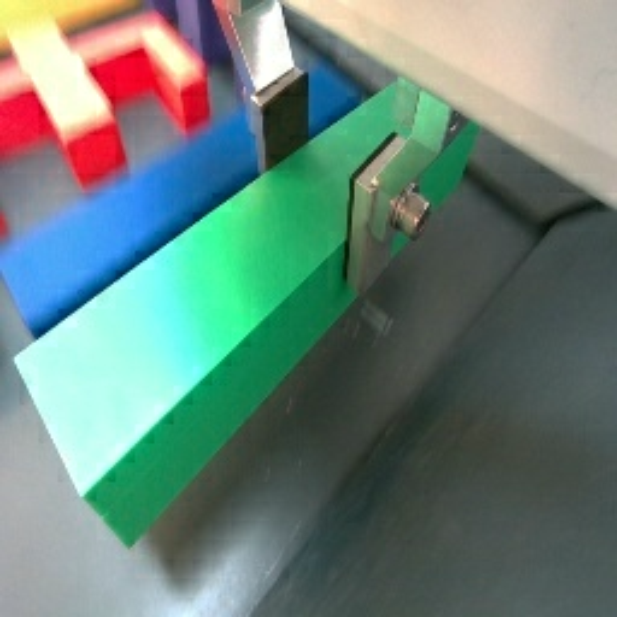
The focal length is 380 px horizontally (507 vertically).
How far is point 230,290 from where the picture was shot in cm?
12.0

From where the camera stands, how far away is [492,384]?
0.510ft

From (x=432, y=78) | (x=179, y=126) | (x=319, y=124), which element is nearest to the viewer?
(x=432, y=78)

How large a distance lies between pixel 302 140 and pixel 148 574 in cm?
14.8

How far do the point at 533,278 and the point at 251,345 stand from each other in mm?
163

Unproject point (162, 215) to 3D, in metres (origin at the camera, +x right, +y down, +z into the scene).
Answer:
(-0.065, -0.032, 0.175)

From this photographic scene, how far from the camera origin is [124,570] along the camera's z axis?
14.2 cm

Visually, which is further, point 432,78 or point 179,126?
point 179,126

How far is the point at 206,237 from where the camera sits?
0.130m

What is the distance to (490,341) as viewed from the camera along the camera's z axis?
17.7 cm

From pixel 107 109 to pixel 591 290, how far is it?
10.43 inches

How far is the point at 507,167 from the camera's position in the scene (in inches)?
9.66

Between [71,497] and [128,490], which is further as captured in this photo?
[71,497]

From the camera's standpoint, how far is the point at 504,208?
0.251 meters

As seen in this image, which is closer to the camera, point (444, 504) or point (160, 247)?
point (444, 504)

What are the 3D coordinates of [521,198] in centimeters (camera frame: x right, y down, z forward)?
(14.2, -5.3, 24.1)

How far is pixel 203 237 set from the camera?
0.130 metres

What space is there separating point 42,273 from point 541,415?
7.85 inches

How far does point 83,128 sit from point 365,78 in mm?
201

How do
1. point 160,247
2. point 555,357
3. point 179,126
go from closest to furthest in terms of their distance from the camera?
1. point 555,357
2. point 160,247
3. point 179,126

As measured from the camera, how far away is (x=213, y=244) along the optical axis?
129 millimetres

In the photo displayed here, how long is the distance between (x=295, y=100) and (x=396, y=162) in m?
0.056

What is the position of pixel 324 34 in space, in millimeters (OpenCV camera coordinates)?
(19, -172, 314)
